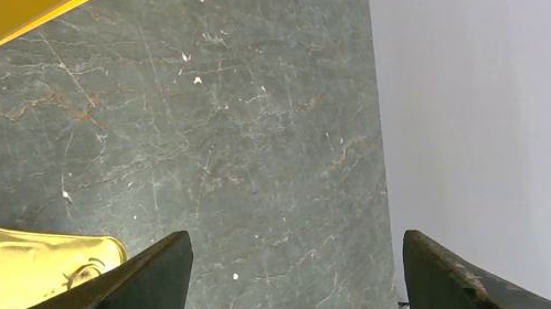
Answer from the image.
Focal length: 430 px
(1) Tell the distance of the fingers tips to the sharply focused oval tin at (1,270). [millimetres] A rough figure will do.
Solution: 172 millimeters.
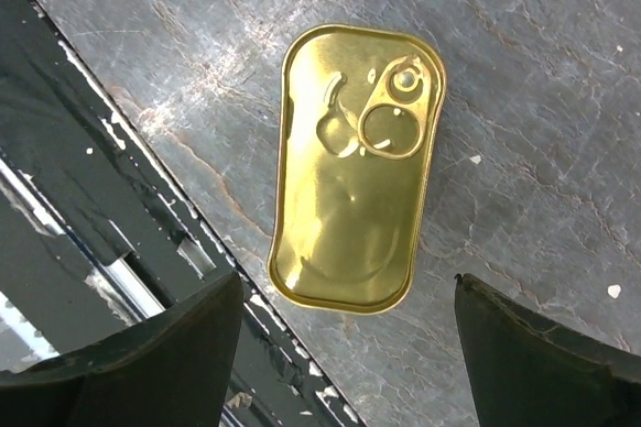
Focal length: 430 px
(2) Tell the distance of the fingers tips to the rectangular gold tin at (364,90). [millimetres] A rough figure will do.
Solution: 67 millimeters.
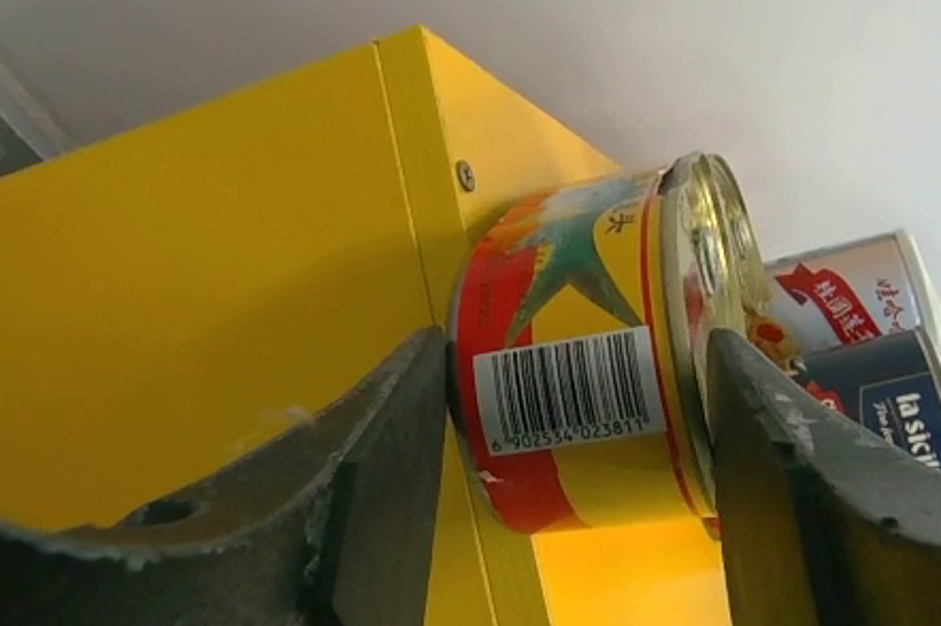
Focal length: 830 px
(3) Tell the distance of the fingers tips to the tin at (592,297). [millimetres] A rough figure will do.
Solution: 9 millimeters.
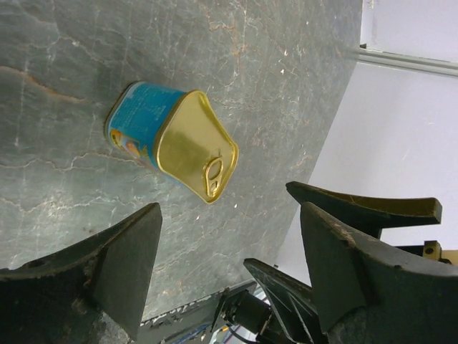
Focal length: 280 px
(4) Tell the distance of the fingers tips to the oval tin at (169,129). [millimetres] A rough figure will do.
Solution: 56 millimeters.
